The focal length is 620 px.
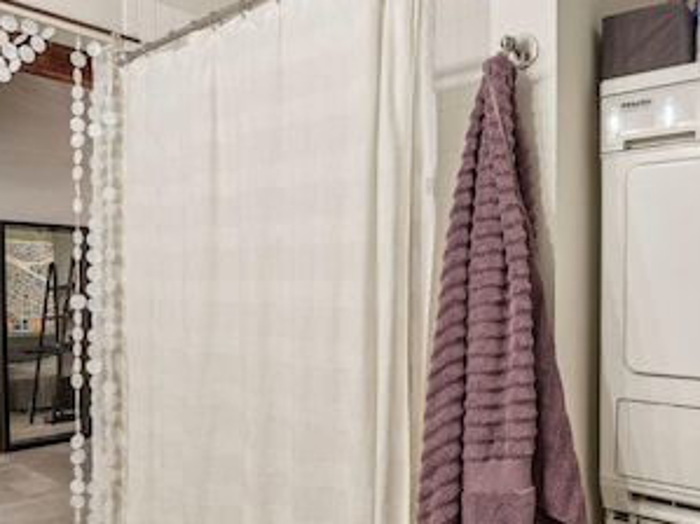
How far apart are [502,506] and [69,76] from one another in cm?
198

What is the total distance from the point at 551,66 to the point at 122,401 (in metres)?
1.71

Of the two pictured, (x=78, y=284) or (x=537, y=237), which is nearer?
(x=537, y=237)

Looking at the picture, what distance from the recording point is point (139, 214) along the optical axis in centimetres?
202

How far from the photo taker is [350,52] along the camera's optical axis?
1435 millimetres

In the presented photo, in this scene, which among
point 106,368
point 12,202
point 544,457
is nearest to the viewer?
point 544,457

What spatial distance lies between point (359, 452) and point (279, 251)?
0.54 m

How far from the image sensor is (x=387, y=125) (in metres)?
1.36

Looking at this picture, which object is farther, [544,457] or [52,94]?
[52,94]

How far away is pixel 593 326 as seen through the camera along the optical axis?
1348mm

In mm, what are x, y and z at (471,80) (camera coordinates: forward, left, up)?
(1999, -385, 568)

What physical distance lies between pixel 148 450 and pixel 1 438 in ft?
10.4

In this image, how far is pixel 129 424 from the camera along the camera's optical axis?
2.02m

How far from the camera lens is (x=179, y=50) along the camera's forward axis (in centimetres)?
189

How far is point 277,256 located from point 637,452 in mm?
931

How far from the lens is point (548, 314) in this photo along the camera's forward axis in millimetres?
1154

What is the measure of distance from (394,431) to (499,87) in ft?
2.39

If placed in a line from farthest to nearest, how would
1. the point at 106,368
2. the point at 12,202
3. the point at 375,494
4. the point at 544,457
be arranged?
1. the point at 12,202
2. the point at 106,368
3. the point at 375,494
4. the point at 544,457

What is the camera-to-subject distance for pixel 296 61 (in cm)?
154

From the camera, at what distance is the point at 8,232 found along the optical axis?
452cm

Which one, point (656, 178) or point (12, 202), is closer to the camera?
point (656, 178)

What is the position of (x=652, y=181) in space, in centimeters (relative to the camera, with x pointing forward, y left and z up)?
(121, -59, 15)

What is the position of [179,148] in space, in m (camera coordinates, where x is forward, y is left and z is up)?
(1.88, 0.51, 0.33)
